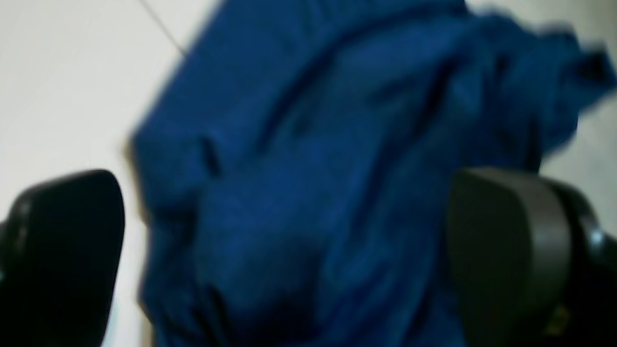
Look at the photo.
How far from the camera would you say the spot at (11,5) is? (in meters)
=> 0.186
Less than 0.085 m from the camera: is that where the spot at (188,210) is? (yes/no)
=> no
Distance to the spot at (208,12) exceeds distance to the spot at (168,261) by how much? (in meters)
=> 0.044
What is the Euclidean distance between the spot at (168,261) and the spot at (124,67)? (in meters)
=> 0.082
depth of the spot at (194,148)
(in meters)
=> 0.197
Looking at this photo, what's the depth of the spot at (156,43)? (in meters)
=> 0.208
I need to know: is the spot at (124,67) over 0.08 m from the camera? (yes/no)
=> yes
